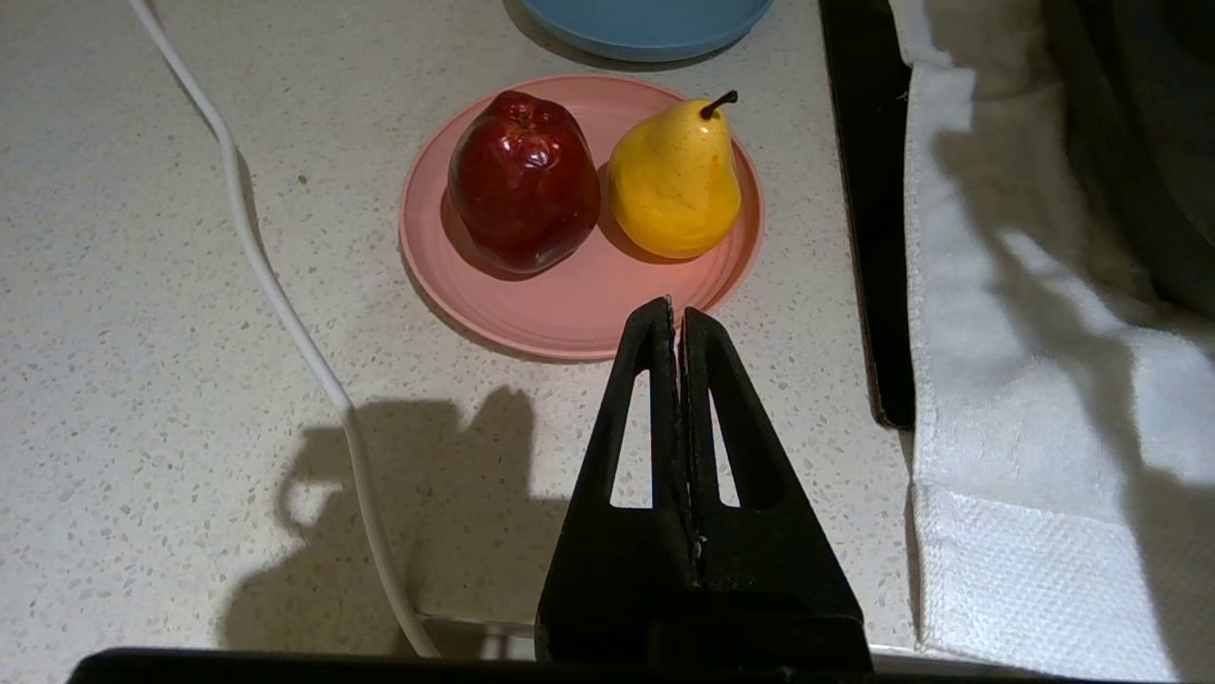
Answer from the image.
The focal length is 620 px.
Operator: I'm about to grab the yellow pear. How wide is it? Tell me briefly.
Robot: Looks like 6.3 centimetres.
Operator: Tell me the width of the red apple in the real world. Tell me briefly.
Robot: It's about 6.8 centimetres across.
Operator: From this vantage point, how far off is the yellow pear? Tell me briefly.
Robot: I'd say 29.2 centimetres.
